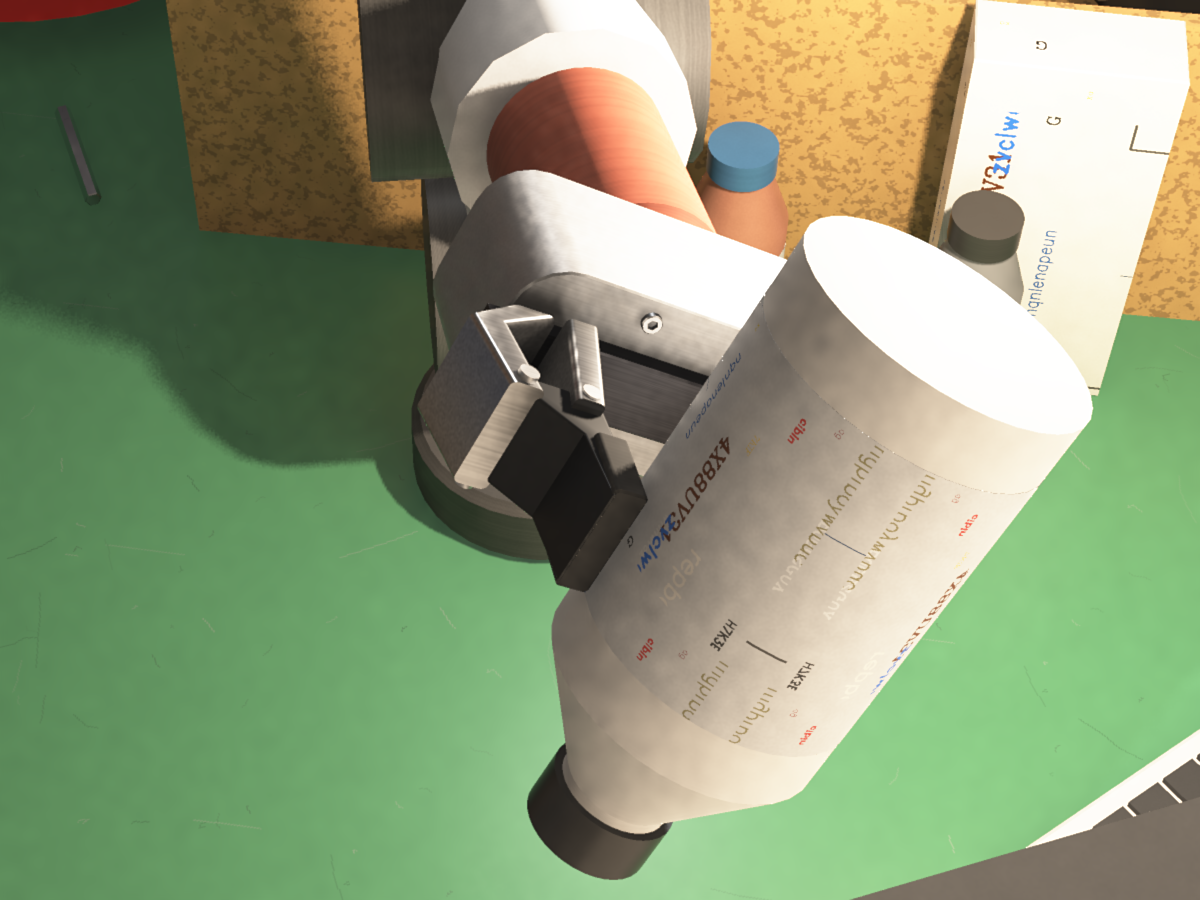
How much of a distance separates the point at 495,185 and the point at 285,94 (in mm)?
513

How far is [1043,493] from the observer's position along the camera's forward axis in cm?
97.6

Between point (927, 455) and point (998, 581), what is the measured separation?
21.86 inches

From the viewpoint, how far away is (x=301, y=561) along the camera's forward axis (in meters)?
0.939

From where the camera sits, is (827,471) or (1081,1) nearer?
(827,471)

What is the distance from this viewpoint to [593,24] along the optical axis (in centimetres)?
57.8

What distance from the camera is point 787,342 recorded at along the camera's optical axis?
411 millimetres

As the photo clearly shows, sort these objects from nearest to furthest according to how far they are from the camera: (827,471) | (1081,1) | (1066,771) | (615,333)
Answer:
(827,471)
(615,333)
(1066,771)
(1081,1)

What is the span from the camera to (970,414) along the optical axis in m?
0.397

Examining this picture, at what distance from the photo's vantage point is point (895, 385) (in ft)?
1.303

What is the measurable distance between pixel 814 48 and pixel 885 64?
0.104ft

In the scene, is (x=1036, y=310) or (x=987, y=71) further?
(x=1036, y=310)

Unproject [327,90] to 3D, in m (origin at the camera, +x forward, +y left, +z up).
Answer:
(0.996, 0.123, 0.162)

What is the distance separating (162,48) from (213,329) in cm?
20.9

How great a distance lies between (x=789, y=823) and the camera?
2.826 ft

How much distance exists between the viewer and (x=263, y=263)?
105.6 centimetres

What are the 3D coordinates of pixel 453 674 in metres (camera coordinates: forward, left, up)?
(0.903, 0.060, -0.092)
